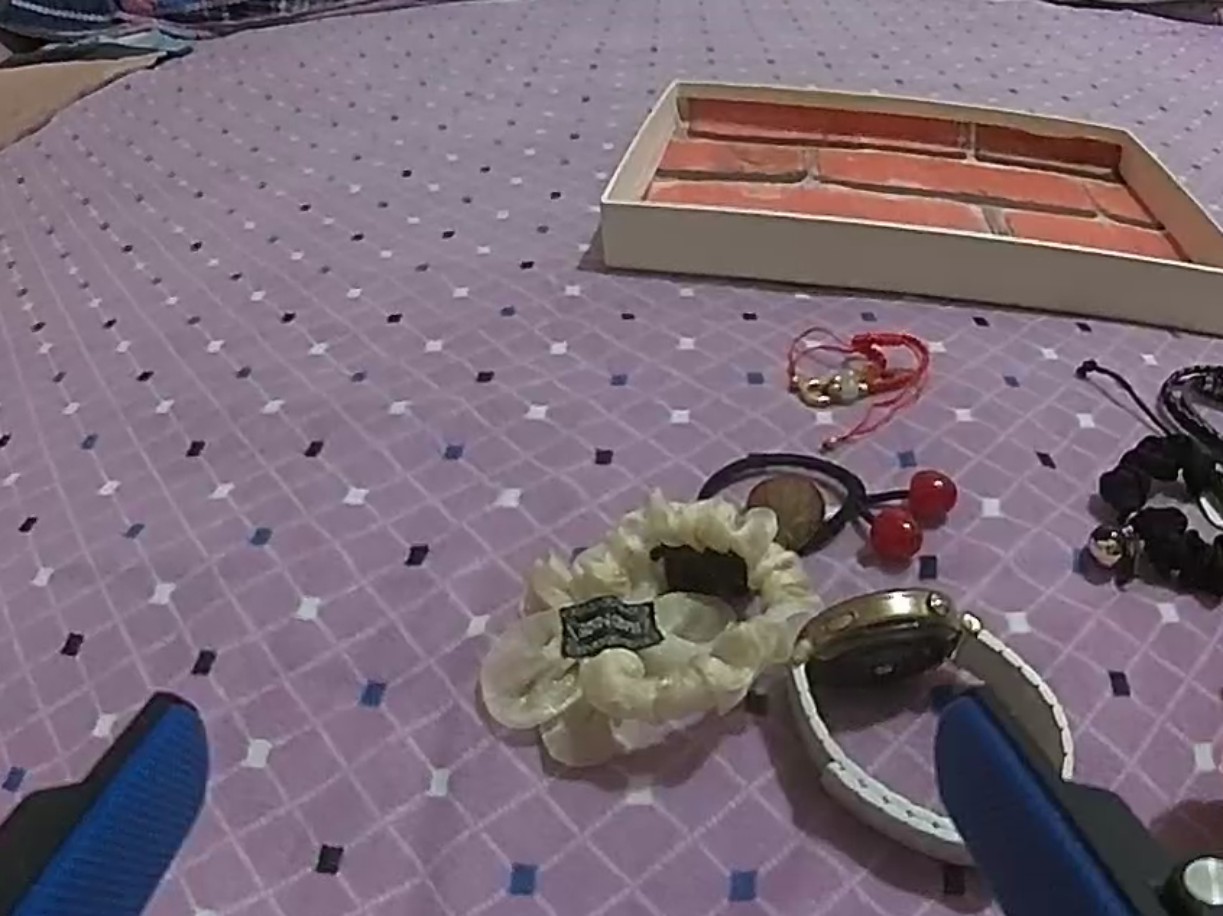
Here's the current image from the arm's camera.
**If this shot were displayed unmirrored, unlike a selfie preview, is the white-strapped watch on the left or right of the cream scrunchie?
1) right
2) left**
1

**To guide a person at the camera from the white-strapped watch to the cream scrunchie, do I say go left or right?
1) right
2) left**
2

